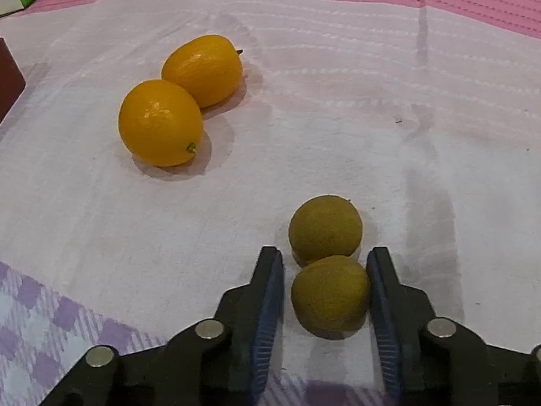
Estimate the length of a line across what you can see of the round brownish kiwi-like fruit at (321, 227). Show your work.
True size ≈ 2.4 cm
Endpoints: (288, 234), (361, 220)
Size in pixels = √((361 − 288)² + (234 − 220)²) = 74 px
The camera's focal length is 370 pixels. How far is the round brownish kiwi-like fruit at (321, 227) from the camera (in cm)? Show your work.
Depth = focal length × true size ÷ size in pixels = 370 × 2.4 ÷ 74 = 12.0 cm
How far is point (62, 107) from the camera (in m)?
0.184
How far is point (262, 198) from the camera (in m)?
0.144
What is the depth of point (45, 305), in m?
0.110
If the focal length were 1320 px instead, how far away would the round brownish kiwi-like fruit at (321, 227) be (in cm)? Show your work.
Depth = focal length × true size ÷ size in pixels = 1320 × 2.4 ÷ 74 = 42.8 cm
